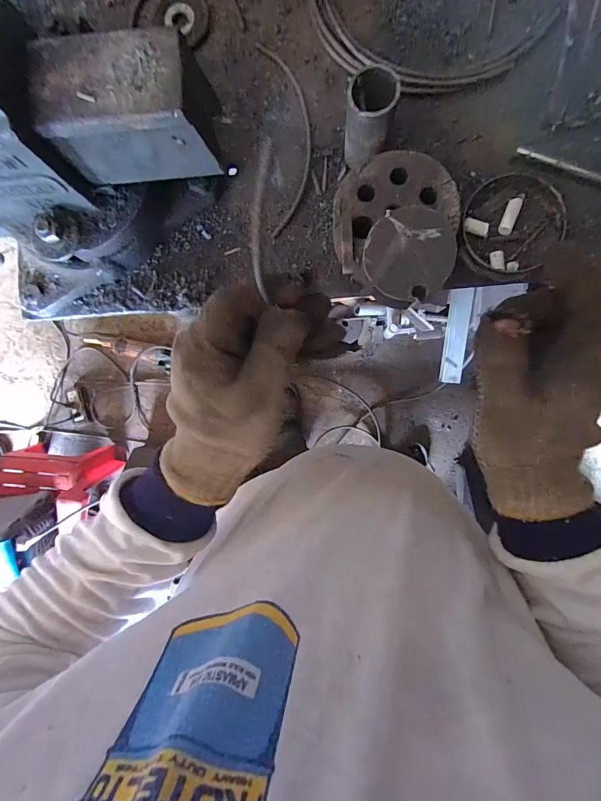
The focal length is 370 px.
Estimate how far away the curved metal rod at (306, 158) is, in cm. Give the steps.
Endpoints: (261, 43), (276, 240)
Actual size ≈ 19.7 cm
Size in pixels = √((276 - 261)² + (240 - 43)²) = 198 px
Depth = focal length · actual size / size in pixels = 370 · 19.7 / 198 = 36.8 cm
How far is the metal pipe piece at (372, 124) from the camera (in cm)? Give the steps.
Endpoints: (365, 67), (359, 169)
Actual size ≈ 9.0 cm
Size in pixels = √((365 - 359)² + (169 - 67)²) = 102 px
Depth = focal length · actual size / size in pixels = 370 · 9.0 / 102 = 32.6 cm
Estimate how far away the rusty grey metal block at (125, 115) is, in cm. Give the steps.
Endpoints: (32, 105), (219, 105)
Actual size ≈ 14.2 cm
Size in pixels = 219 - 32 = 187 px
Depth = focal length · actual size / size in pixels = 370 · 14.2 / 187 = 28.1 cm
